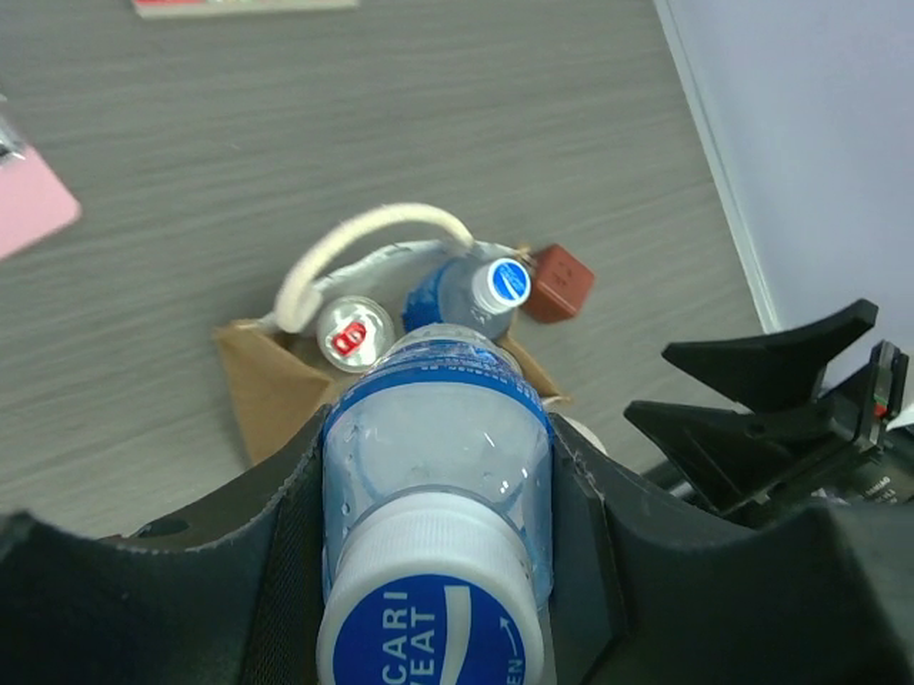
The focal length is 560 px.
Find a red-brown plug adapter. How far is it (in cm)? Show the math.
Position in the image: (554, 281)
Endpoints: (554, 323), (565, 248)
Apparent size = √((565 − 554)² + (323 − 248)²) = 76 px
Actual size ≈ 7.5 cm
Distance = focal length × actual size ÷ apparent size = 560 × 7.5 ÷ 76 = 55.3 cm
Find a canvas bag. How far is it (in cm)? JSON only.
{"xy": [257, 378], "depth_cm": 40.6}
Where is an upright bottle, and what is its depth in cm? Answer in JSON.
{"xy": [479, 286], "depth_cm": 34.6}
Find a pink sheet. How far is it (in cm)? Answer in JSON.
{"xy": [29, 214], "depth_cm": 41.1}
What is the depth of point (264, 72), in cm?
50.0
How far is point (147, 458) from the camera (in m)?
0.43
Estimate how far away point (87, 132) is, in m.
0.43
